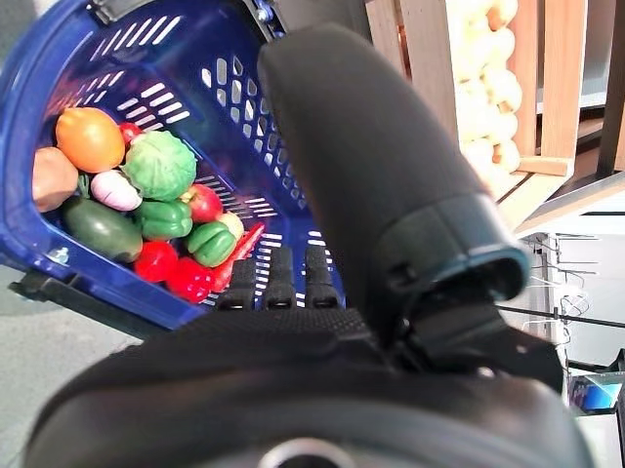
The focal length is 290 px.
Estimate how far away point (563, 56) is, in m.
0.510
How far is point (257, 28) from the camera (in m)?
0.299
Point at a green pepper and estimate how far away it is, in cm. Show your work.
Pixel: (161, 219)
Endpoints: (162, 202), (164, 240)
Size in pixels = √((164 - 162)² + (240 - 202)²) = 38 px
Actual size ≈ 6.0 cm
Depth = focal length · actual size / size in pixels = 290 · 6.0 / 38 = 45.8 cm
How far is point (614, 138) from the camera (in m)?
0.551
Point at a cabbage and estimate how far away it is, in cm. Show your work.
Pixel: (159, 166)
Endpoints: (134, 186), (184, 144)
Size in pixels = √((184 - 134)² + (186 - 144)²) = 65 px
Actual size ≈ 9.3 cm
Depth = focal length · actual size / size in pixels = 290 · 9.3 / 65 = 41.5 cm
